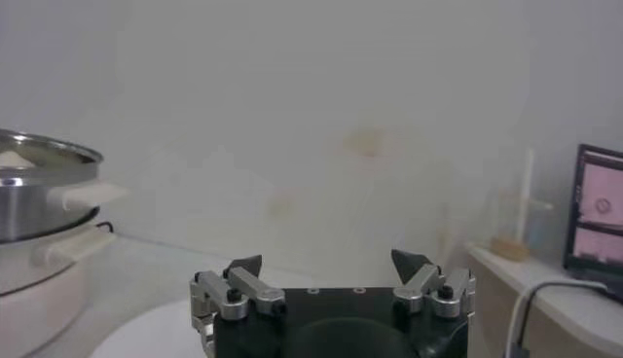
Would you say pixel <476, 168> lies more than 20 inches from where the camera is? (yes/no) Yes
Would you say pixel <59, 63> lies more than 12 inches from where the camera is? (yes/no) Yes
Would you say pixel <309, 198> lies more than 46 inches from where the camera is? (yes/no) No
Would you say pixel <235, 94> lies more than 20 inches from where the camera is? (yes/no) Yes
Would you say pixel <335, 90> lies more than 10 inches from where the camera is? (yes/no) Yes
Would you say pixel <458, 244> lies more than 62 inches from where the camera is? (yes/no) No
